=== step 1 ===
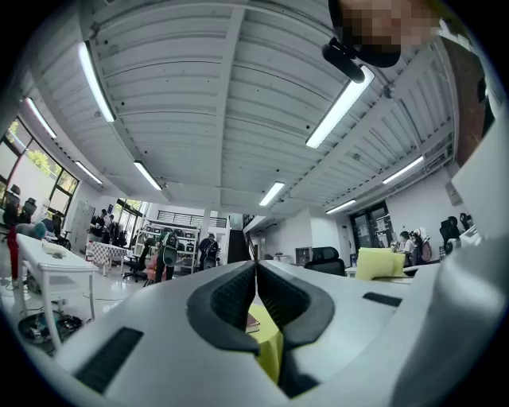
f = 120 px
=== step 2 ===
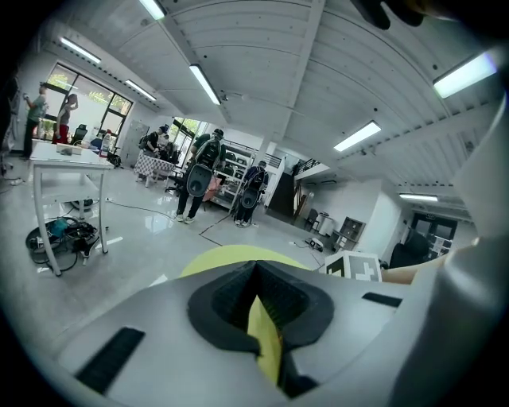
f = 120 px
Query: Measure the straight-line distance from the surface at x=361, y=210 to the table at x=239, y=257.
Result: approximately 4.17 m
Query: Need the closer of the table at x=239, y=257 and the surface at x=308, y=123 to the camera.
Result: the table at x=239, y=257
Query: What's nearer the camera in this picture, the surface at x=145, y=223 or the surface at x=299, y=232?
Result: the surface at x=145, y=223
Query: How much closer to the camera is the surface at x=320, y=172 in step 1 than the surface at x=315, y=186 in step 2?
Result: 3.88 m
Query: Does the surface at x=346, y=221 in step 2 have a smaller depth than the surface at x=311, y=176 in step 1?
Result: no
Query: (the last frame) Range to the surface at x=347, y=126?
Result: approximately 1.73 m
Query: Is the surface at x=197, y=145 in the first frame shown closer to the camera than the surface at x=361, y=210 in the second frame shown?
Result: yes
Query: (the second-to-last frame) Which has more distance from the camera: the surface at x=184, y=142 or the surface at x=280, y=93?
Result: the surface at x=184, y=142
